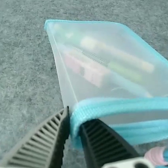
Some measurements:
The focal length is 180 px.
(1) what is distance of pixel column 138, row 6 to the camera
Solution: 34.7 cm.
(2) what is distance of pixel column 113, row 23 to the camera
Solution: 29.7 cm.
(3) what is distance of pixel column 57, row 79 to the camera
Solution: 23.6 cm.
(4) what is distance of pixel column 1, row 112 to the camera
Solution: 20.4 cm.
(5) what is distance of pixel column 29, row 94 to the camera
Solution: 22.1 cm.
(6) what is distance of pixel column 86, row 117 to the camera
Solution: 11.2 cm.
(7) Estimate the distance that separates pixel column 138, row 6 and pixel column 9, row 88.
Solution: 27.8 cm.
